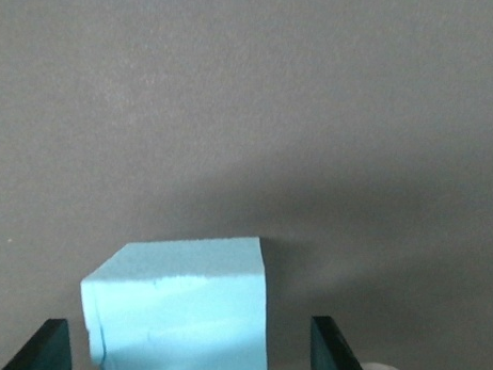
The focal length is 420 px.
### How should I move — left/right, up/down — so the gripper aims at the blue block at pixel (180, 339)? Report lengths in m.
0.001 m to the left, then 0.019 m up

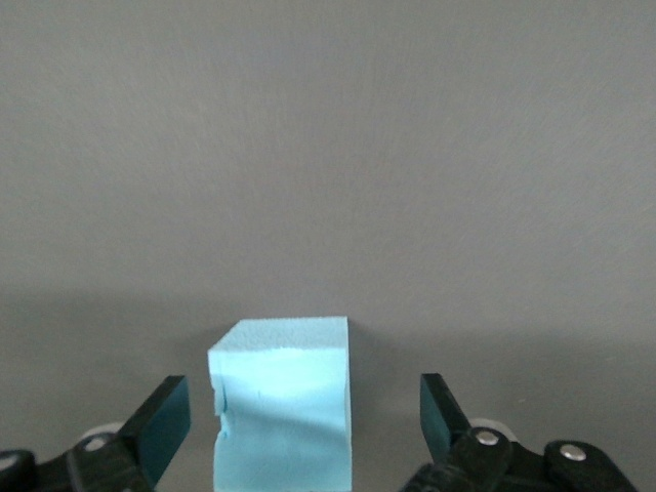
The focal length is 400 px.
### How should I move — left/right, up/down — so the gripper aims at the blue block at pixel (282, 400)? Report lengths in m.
0.009 m to the left, then 0.002 m up

